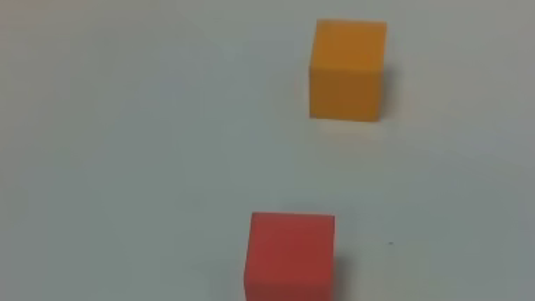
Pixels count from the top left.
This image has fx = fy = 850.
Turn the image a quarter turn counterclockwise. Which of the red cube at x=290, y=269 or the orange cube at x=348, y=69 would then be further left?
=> The orange cube.
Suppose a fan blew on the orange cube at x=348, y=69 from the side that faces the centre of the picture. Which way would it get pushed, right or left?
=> Right.
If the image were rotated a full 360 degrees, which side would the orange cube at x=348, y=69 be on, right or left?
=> Right.
